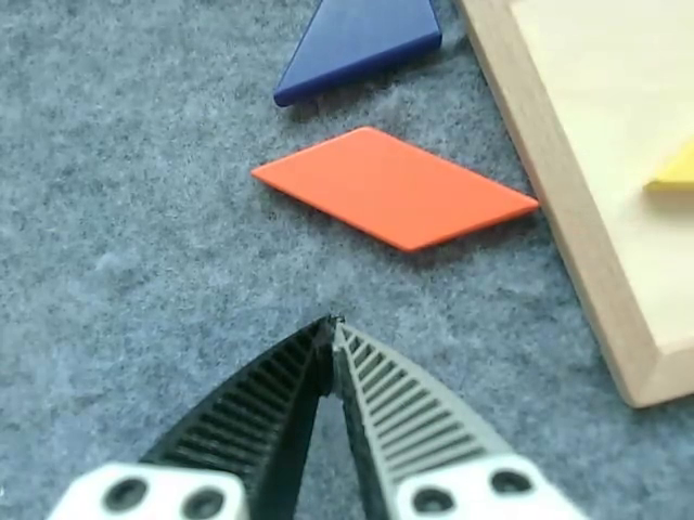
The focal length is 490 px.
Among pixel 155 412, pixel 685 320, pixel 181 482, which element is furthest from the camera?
pixel 155 412

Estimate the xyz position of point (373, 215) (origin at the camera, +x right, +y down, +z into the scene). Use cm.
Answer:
(0.7, -1.1, 12.4)

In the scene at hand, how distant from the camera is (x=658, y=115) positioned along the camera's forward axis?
121 millimetres

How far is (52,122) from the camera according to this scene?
151mm

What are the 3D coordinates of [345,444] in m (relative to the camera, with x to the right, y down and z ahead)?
(0.000, 0.050, 0.132)

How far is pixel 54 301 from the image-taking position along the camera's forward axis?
0.148 m

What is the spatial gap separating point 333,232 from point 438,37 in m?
0.057

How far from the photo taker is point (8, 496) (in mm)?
148

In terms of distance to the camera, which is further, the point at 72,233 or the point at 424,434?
the point at 72,233

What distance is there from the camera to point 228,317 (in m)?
0.139

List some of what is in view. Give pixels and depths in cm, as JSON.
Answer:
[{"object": "dark blue triangle", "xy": [363, 38], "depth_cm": 12.8}, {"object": "orange parallelogram", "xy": [396, 190], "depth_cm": 12.4}]

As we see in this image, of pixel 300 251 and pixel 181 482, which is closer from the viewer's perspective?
pixel 181 482

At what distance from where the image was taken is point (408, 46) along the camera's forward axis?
12.6 centimetres

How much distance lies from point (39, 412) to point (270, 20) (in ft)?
0.442

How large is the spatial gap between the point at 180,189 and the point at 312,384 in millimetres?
71

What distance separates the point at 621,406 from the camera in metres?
0.122

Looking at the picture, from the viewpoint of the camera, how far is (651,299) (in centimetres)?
11.9

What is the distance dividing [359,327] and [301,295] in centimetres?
1.8
